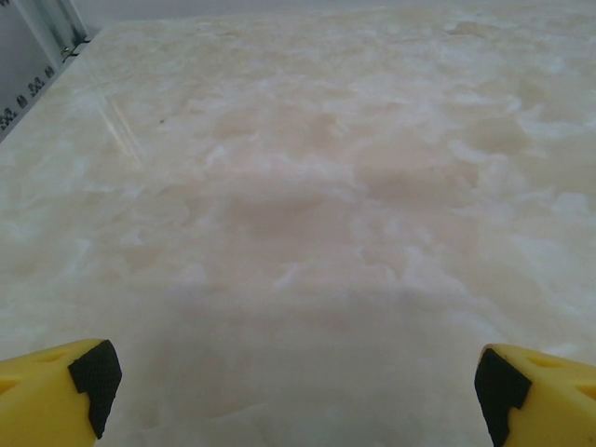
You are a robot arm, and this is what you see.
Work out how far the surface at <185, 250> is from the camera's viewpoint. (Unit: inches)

7.7in

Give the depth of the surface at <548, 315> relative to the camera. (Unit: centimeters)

15.6cm

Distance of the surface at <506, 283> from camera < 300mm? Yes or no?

yes

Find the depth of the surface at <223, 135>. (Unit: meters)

0.254m

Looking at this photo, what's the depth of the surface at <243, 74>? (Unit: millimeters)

301mm

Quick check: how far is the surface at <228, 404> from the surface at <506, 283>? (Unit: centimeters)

13.3cm

